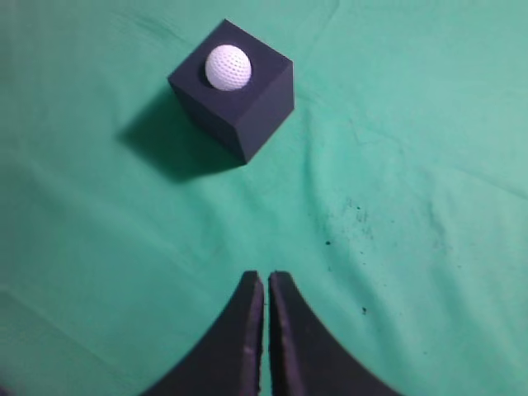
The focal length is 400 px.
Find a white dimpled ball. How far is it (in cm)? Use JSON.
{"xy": [228, 66], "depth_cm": 35.3}
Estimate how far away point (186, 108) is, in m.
0.410
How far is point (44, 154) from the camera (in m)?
0.452
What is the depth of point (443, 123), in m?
0.422
